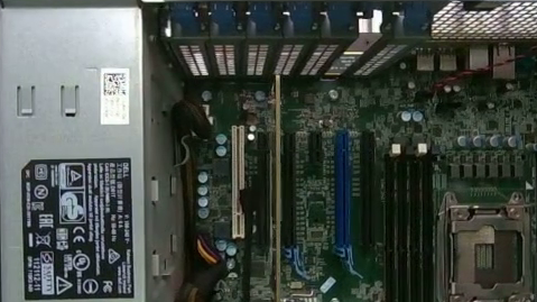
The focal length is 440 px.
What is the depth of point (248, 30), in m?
0.24
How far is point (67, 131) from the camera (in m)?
0.20
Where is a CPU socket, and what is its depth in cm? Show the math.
Position in the image: (482, 240)
Opposite edges: (437, 256), (530, 253)
Apparent size = √((530 - 437)² + (256 - 253)²) = 93 px
Actual size ≈ 7.7 cm
Distance = focal length × actual size / apparent size = 440 × 7.7 / 93 = 36.4 cm
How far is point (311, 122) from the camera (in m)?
0.35
